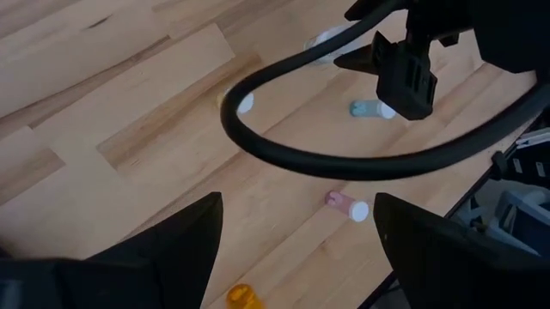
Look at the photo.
true distance pixel column 116, row 252 to pixel column 106, row 190:
26.2 centimeters
3D dist pixel column 177, row 93 to pixel column 312, row 85:
16.8 centimeters
measured distance pixel column 409, row 183 to pixel column 96, row 209:
44.5 centimeters
camera range to pixel column 106, row 190:
28.3 centimeters
range to pixel column 312, row 85:
36.2 centimeters
pixel column 177, row 93 depth (from camera):
29.7 centimeters
